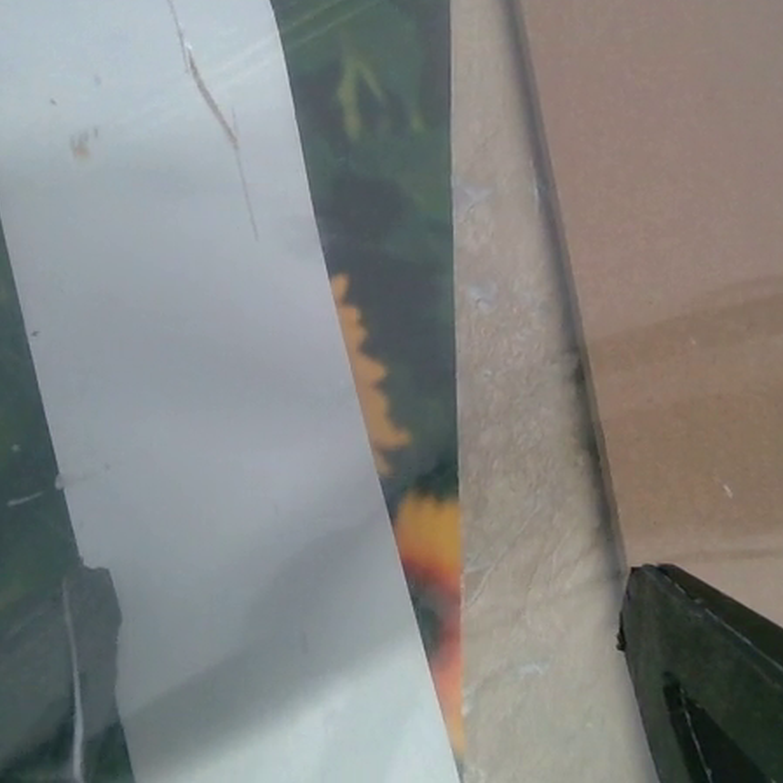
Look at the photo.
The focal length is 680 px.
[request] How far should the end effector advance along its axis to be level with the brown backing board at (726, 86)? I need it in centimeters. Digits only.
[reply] 13.5
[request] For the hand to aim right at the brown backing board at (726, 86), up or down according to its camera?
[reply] up
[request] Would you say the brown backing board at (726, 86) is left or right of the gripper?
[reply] right
